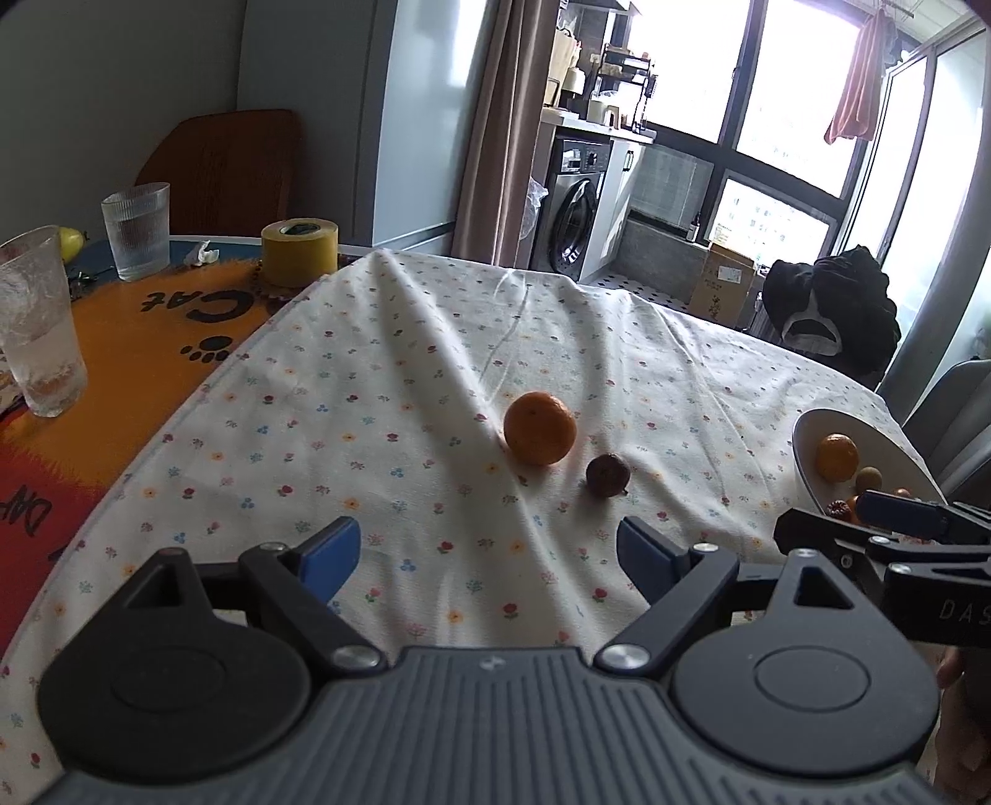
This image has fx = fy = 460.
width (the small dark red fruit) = 26 millimeters
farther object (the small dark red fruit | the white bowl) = The white bowl
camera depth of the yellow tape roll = 391 millimeters
